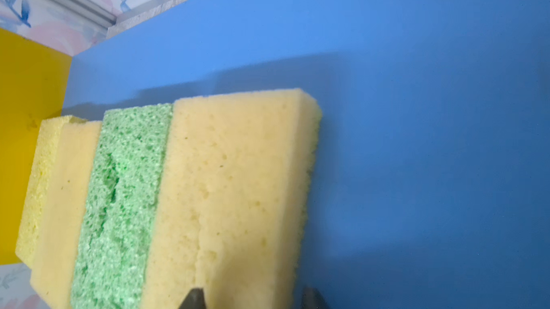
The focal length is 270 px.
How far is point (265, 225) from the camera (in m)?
0.09
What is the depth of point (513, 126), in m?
0.07
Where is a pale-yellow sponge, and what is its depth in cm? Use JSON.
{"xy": [242, 139], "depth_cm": 10.1}
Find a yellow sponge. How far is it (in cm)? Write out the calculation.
Location: (33, 193)
Edge pixels: (15, 252), (65, 116)
Span in pixels = √((65 - 15)² + (252 - 116)²) = 145 px
Real span ≈ 13.3 cm
Distance from the camera = focal length · real span / span in pixels = 270 · 13.3 / 145 = 24.8 cm
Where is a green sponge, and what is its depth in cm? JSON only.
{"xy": [121, 202], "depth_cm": 14.9}
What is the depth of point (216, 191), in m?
0.10
